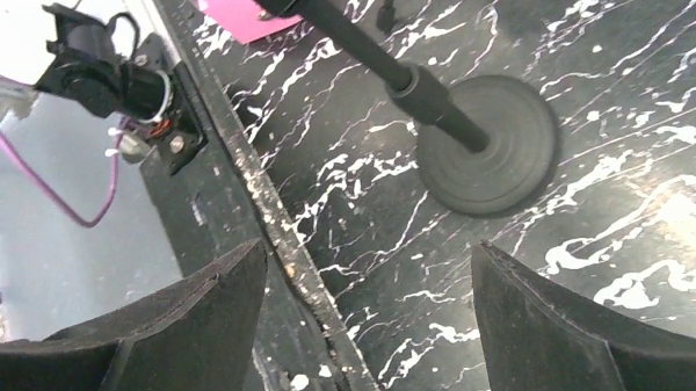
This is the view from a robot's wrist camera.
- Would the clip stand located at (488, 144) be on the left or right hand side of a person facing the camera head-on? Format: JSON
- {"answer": "left"}
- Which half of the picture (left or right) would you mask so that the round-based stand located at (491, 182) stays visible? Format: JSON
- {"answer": "left"}
